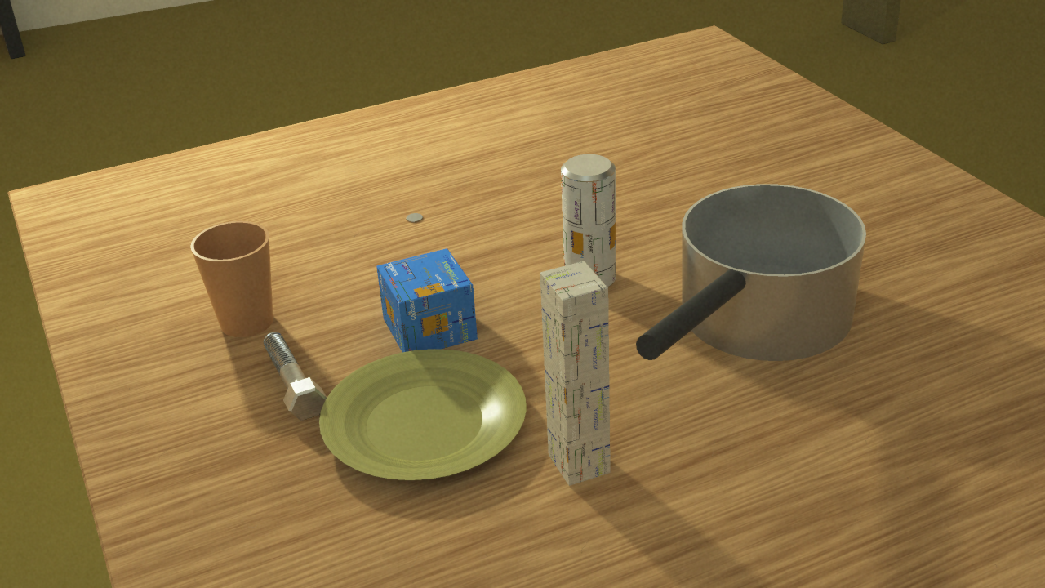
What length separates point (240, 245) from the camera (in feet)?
4.048

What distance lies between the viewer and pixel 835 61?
3.739 m

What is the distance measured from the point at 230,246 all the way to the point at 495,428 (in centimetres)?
35.1

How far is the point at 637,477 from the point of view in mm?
1029

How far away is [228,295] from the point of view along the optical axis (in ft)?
3.905

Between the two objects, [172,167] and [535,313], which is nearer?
[535,313]

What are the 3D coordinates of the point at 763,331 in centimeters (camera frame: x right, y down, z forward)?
(22.0, 3.5, 113.5)

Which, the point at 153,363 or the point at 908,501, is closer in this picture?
the point at 908,501

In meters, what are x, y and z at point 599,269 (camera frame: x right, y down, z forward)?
(0.077, -0.024, 1.245)

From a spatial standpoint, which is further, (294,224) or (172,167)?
(172,167)

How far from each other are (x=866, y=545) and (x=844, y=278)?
0.269m

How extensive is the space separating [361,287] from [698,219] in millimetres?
353

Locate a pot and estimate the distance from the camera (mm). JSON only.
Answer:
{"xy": [763, 300], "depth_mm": 1116}

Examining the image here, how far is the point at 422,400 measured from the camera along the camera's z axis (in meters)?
1.122

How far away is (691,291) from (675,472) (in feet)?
0.684

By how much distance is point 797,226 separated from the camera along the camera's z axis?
125.0cm

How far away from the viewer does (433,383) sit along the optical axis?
1140 millimetres

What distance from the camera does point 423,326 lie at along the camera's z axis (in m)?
1.170

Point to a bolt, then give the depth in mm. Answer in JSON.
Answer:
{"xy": [298, 386], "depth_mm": 1103}
